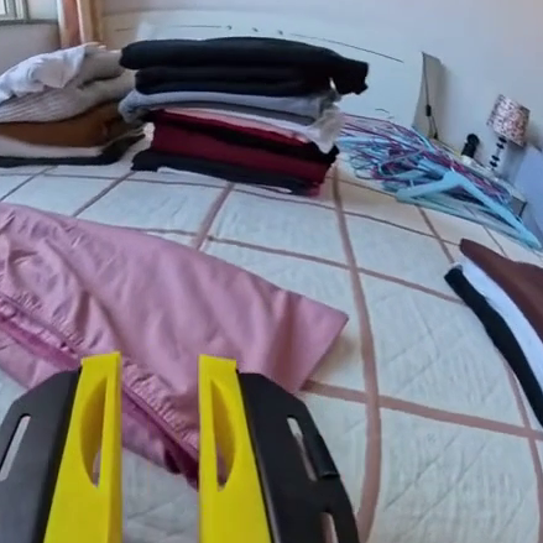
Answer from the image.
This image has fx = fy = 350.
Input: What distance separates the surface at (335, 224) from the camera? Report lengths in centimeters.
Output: About 46.2 cm from the camera.
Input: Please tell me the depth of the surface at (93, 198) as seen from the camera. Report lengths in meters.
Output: I'd estimate 0.426 m.
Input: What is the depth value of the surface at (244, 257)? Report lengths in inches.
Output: Its depth is about 13.4 in.
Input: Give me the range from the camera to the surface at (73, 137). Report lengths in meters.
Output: Estimated at 0.524 m.
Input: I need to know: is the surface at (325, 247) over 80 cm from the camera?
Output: No.
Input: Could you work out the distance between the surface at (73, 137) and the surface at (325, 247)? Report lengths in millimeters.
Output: Just about 442 mm.
